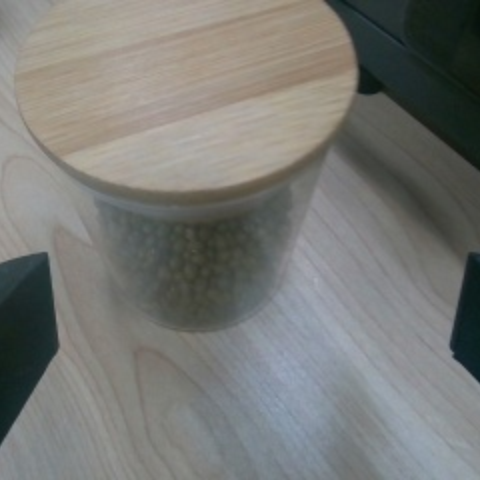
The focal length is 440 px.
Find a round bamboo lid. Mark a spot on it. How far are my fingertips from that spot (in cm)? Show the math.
Where the fingertips would meet: at (249, 265), depth ≈ 11.2 cm
Round bamboo lid: at (185, 95), depth ≈ 7.7 cm
Ahead = object depth − fingertip depth = 7.7 − 11.2 = -3.5 cm
Right of the fingertips ≈ -1.4 cm
Down from the fingertips ≈ -3.2 cm
Total distance = √(ahead² + right² + down²) = √((-3.5)² + (-1.4)² + (-3.2)²) = 4.9 cm
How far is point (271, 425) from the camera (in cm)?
11.6
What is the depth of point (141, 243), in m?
0.089
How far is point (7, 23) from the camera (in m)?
0.198
